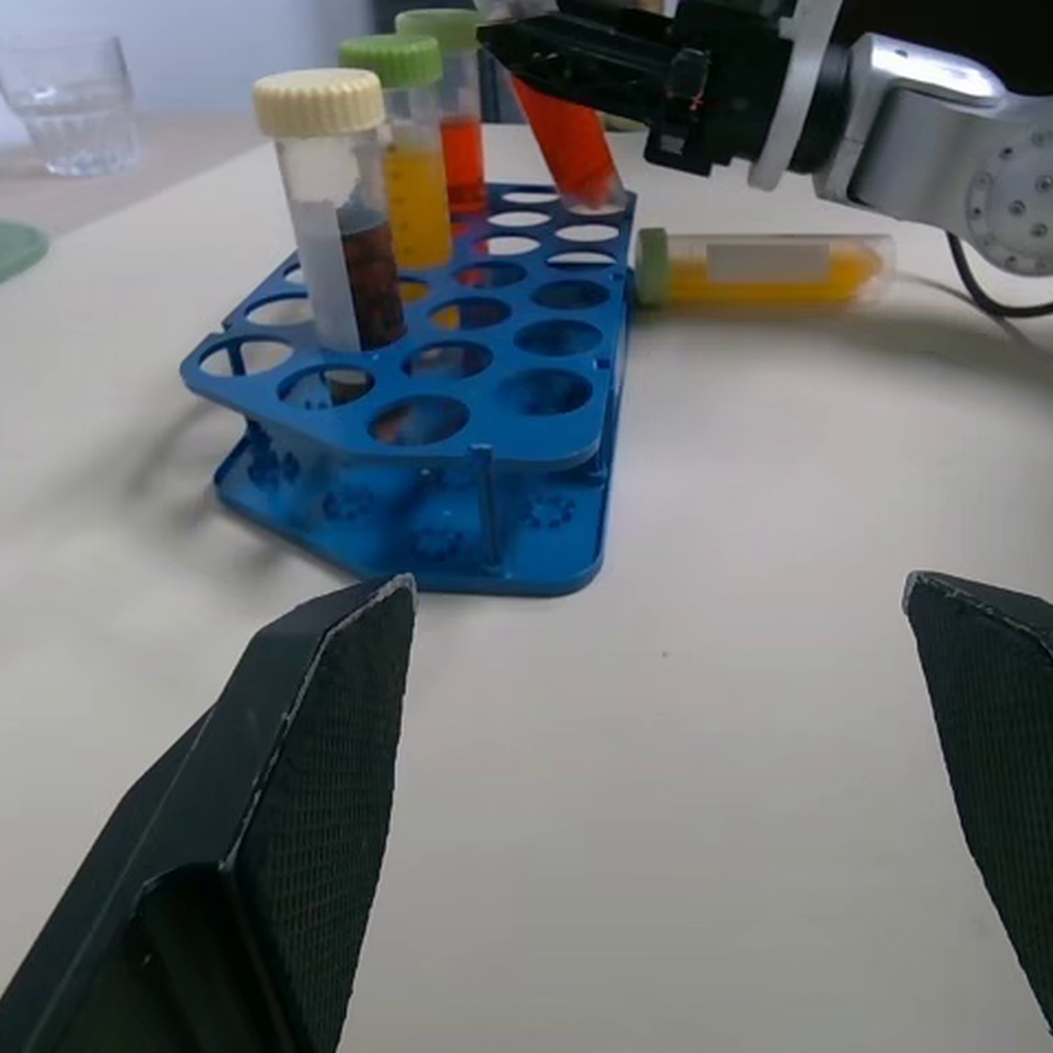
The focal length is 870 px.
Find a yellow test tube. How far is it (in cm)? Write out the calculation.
Location: (722, 273)
Edge pixels: (763, 307), (765, 235)
Span in pixels = √((765 - 763)² + (307 - 235)²) = 72 px
Real span ≈ 3.2 cm
Depth = focal length · real span / span in pixels = 870 · 3.2 / 72 = 38.7 cm
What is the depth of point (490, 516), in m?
0.233
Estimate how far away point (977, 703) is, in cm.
8.6
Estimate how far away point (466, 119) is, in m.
0.368
